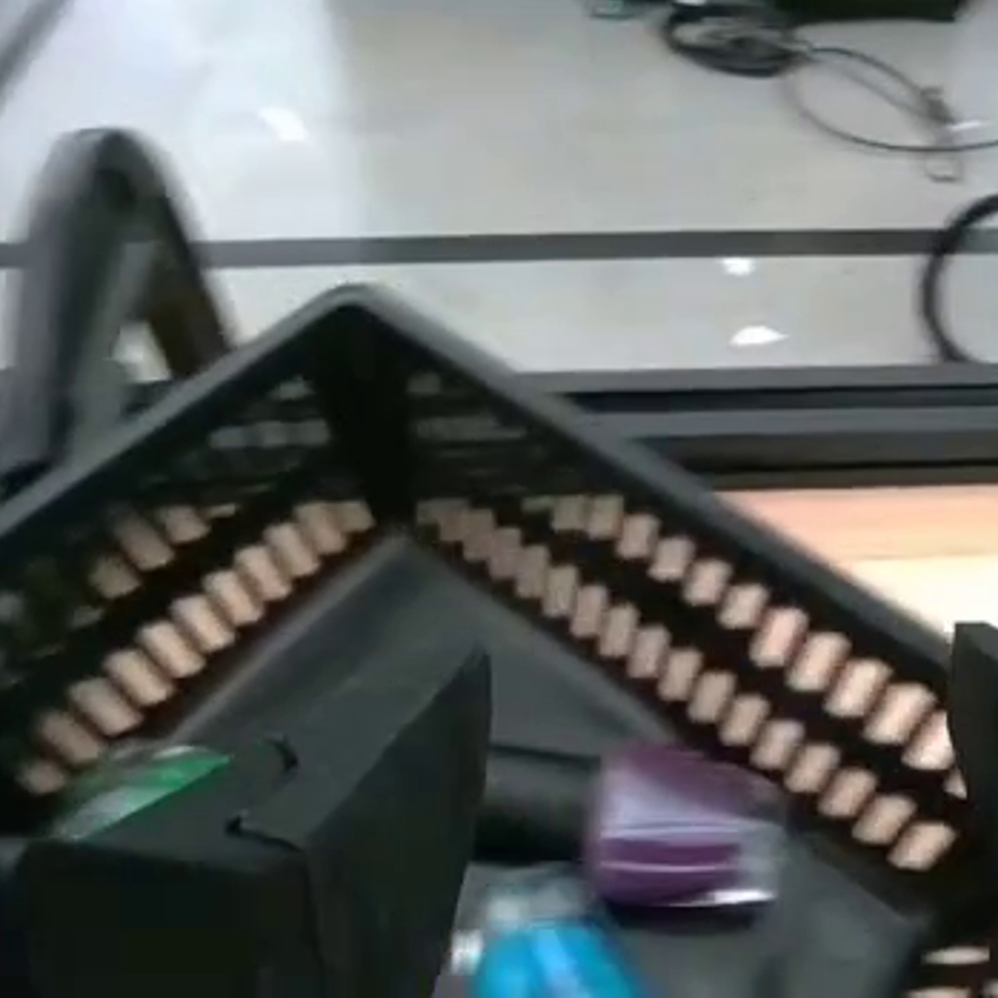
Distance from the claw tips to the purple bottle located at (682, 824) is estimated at 4.6 centimetres.
